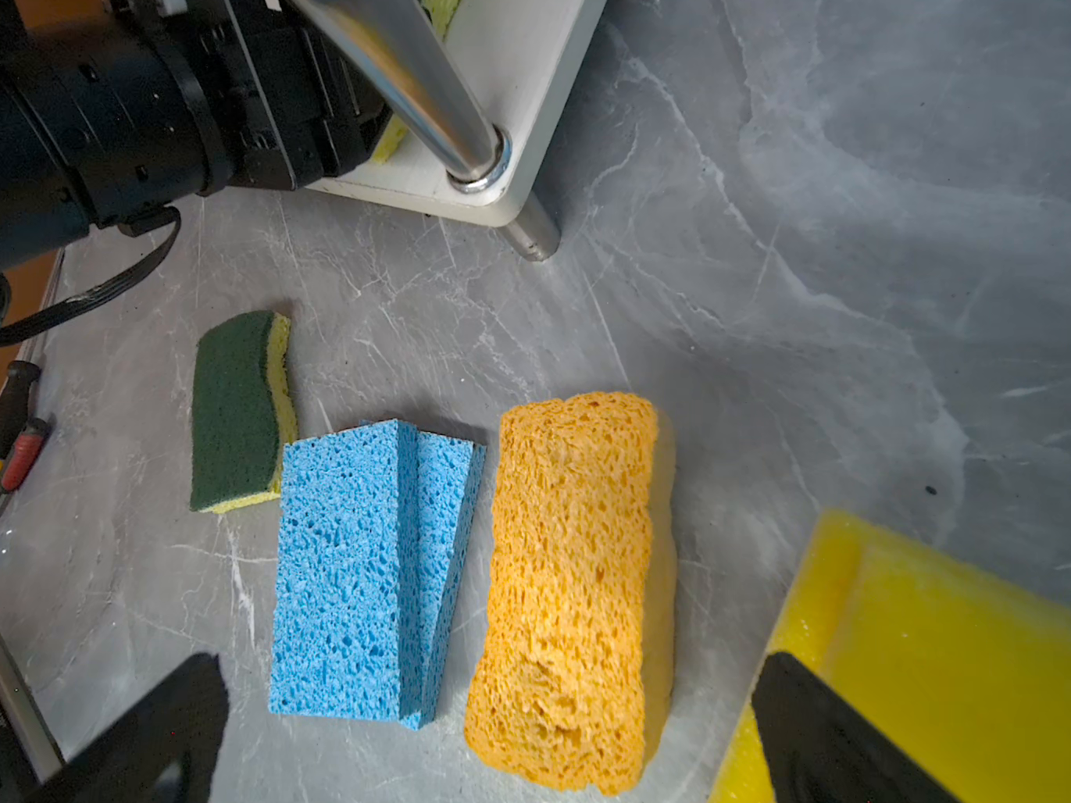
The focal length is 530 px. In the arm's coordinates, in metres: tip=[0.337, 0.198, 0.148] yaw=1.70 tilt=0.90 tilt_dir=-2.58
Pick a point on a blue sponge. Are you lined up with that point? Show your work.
Blue sponge: at (344, 670)
Going straight down, the gripper lands at: (603, 635)
Error right in the picture ≈ -0.130 m
Error up in the picture ≈ -0.021 m
Picture right, in the arm's axes = (cos(yaw), sin(yaw)) = (cos(1.70), sin(1.70)) = (-0.129, 0.992)
Picture up, in the arm's axes = (-sin(yaw), cos(yaw)) = (-0.992, -0.129)
Move = error right * picture right + error up * picture up = -0.130 * (-0.129, 0.992) + (-0.021) * (-0.992, -0.129) = (0.038, -0.126) m
Goal = tip + move = (0.337, 0.198) + (0.038, -0.126) = (0.375, 0.072) m
Length of the move = sqrt(0.038^2 + (-0.126)^2) = 0.132 m
Lined up (within 0.02 m)? 0.132 >= 0.02, so no
